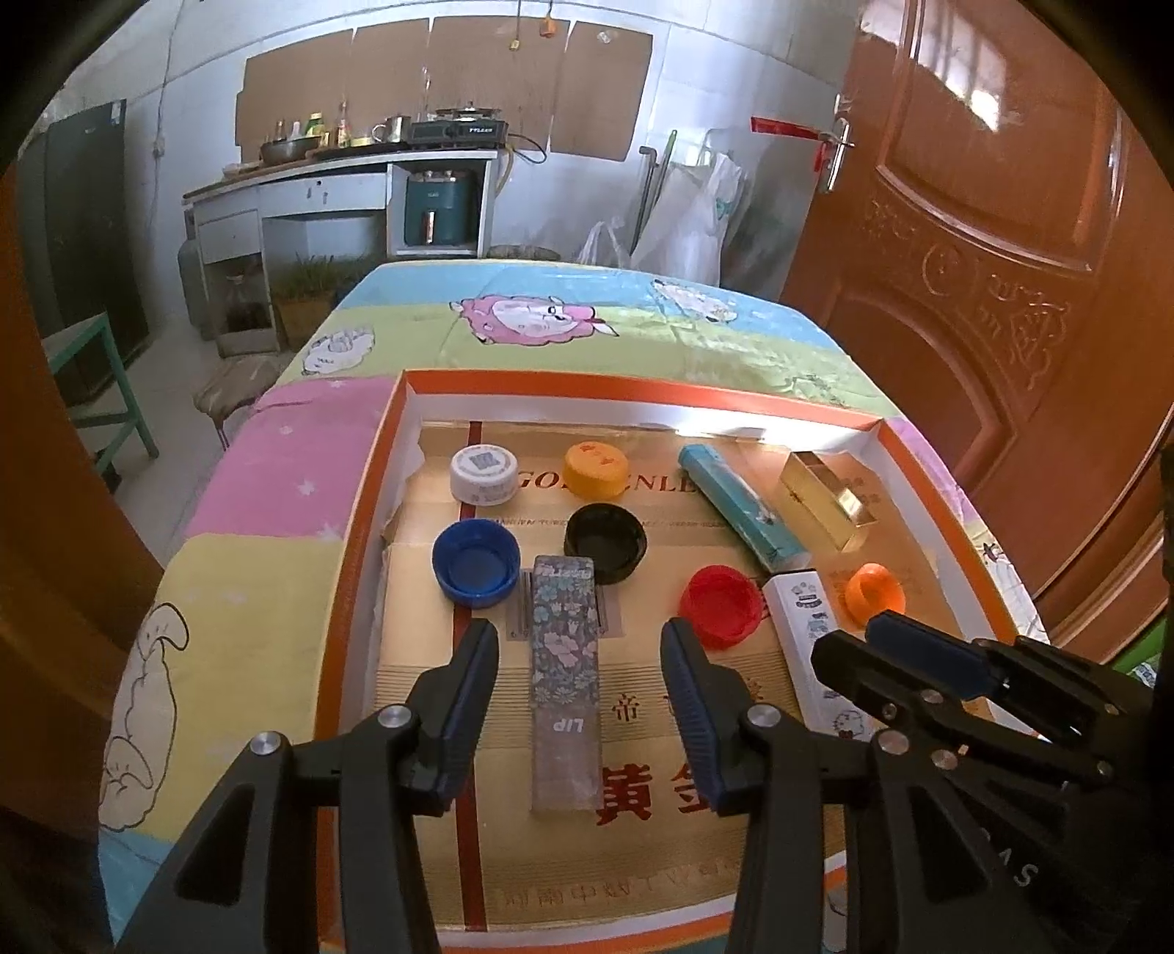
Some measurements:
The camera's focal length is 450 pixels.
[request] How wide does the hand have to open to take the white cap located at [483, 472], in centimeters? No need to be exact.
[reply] ~3 centimeters
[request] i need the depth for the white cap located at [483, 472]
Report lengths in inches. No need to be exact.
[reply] ~7 inches
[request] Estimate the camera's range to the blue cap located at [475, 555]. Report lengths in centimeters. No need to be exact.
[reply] ~15 centimeters
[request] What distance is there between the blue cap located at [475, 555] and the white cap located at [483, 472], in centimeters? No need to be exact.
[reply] ~4 centimeters
